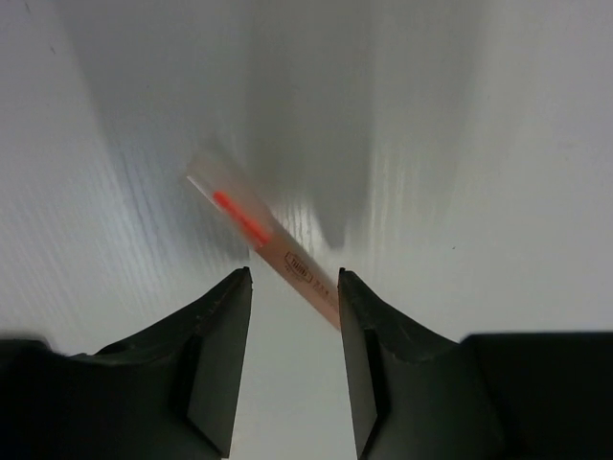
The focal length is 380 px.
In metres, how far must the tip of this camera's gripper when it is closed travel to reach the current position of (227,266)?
0.029

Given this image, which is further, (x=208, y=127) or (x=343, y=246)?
(x=343, y=246)

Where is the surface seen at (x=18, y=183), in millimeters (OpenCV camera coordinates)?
(-101, -16, 128)

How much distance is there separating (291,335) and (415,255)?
0.233 feet

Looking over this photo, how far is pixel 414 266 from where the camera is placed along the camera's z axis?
170 millimetres

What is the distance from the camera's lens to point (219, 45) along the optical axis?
4.46 inches

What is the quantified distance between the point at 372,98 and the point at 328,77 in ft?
0.056

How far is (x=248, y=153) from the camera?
5.21 inches

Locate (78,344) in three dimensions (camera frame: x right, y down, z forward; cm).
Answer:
(-10.6, 5.2, 17.0)

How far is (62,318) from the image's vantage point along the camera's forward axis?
0.528 feet

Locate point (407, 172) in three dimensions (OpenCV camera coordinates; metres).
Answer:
(0.037, -0.022, 0.144)

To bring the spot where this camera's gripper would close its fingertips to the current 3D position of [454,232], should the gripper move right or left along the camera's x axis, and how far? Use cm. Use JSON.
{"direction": "right", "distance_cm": 6.9}

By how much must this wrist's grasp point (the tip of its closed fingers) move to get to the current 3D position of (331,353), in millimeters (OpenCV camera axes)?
(18, 45, 45)

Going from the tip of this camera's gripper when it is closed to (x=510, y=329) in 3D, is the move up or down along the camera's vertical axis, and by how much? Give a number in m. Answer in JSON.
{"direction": "down", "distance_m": 0.035}

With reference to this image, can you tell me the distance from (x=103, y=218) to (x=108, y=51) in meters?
0.059

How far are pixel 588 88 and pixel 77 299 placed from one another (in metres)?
0.216

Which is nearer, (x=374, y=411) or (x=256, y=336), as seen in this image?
(x=374, y=411)

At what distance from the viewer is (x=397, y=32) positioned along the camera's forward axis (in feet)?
0.385

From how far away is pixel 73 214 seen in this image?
0.137 meters

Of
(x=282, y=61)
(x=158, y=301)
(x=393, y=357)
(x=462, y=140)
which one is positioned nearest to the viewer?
(x=393, y=357)

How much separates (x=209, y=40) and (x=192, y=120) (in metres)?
0.025

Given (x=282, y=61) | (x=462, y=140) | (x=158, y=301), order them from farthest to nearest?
(x=158, y=301), (x=462, y=140), (x=282, y=61)

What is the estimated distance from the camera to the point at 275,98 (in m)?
0.123

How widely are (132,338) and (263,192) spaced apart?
7.4 centimetres

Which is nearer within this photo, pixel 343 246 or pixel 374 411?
pixel 374 411

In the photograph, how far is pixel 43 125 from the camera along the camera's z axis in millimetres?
119

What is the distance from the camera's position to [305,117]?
12.8cm
